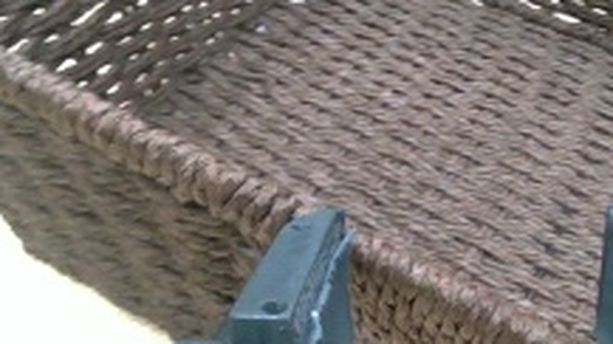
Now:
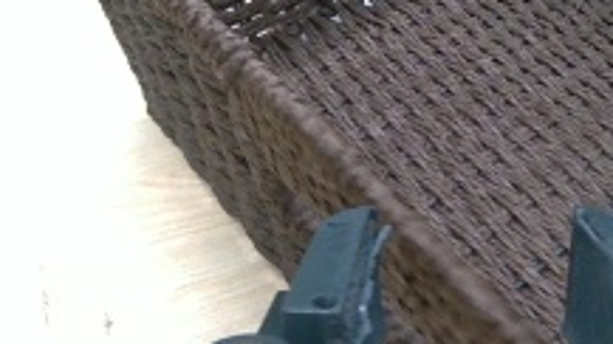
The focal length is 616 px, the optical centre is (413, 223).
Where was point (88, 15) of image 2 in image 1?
hidden
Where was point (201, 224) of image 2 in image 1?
hidden
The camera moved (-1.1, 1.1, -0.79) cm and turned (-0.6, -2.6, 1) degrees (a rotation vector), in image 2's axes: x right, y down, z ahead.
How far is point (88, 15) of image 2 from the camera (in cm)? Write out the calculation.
Same point in image 1: hidden, so can't triangulate
Estimated depth ≈ 34.0 cm
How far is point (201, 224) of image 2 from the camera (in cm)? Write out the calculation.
Same point in image 1: hidden, so can't triangulate
Estimated depth ≈ 25.7 cm
